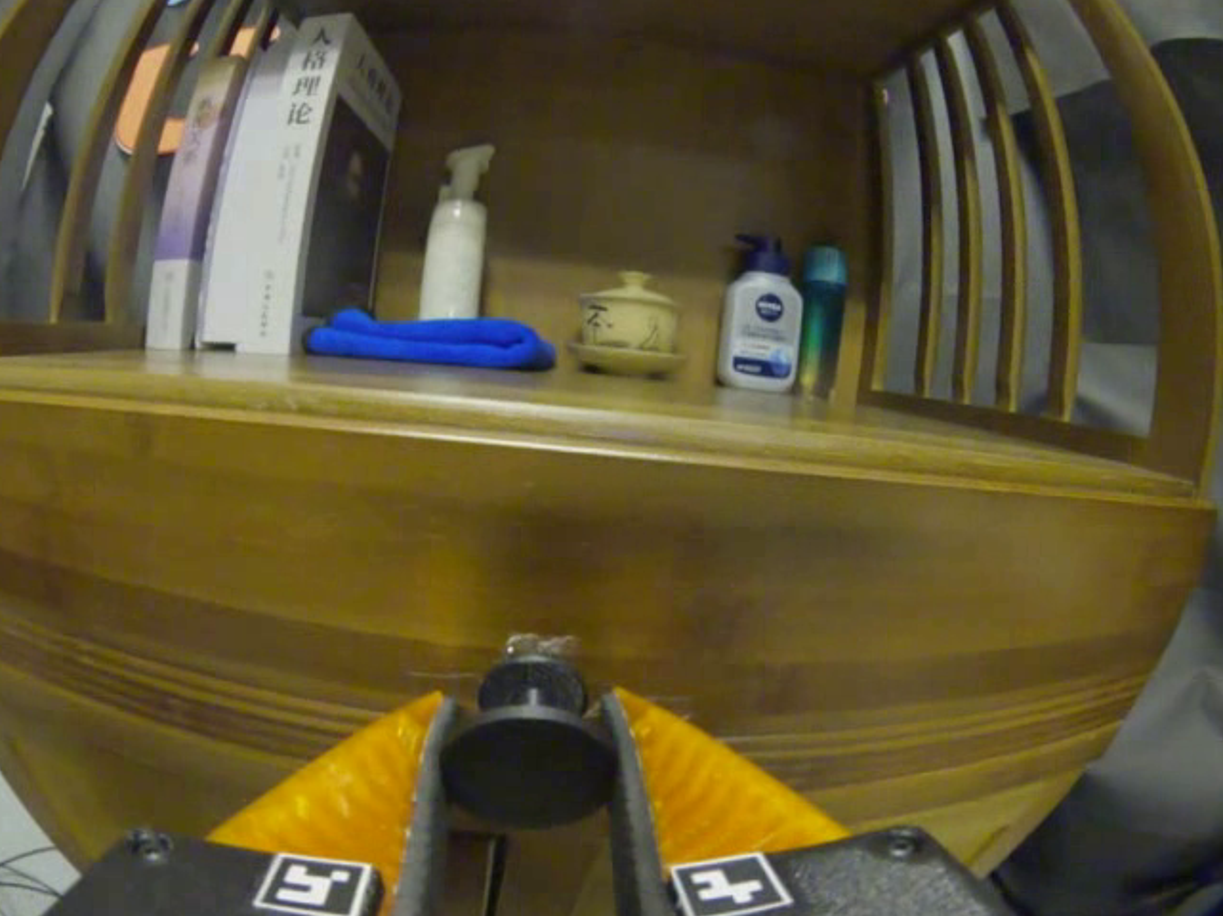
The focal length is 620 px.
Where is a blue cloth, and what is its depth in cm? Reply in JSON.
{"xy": [483, 342], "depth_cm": 34.4}
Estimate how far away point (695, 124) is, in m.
0.442
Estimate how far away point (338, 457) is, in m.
0.143
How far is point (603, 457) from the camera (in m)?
0.141
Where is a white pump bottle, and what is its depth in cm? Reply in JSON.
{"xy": [456, 228], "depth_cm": 42.3}
